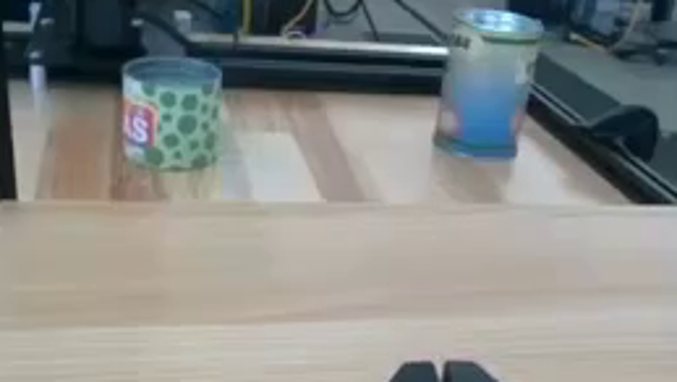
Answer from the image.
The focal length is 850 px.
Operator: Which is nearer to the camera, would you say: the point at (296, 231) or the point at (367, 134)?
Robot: point at (296, 231)
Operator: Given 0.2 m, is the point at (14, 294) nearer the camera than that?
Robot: No
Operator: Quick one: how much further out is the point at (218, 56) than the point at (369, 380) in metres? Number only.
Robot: 0.481
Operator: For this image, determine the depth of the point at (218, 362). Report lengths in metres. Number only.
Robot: 0.303
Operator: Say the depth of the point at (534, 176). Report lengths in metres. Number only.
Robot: 0.639
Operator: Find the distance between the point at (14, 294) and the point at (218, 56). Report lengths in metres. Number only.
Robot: 0.481
